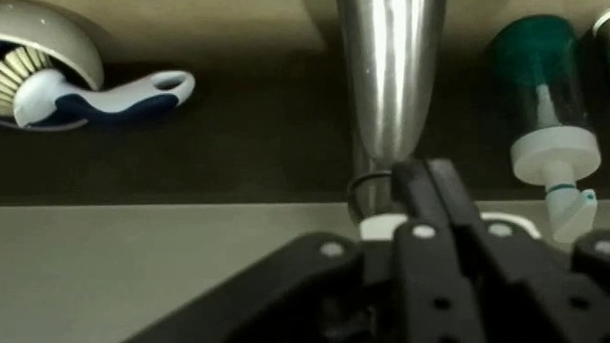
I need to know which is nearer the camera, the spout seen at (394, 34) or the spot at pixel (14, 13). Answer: the spout seen at (394, 34)
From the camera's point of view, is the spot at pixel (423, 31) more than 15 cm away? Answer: yes
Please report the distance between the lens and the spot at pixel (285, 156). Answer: about 56.2 cm
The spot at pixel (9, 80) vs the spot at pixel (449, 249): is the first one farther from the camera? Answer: yes
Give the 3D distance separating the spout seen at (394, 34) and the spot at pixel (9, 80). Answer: about 35.6 cm
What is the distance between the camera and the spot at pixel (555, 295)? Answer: about 10.1 cm
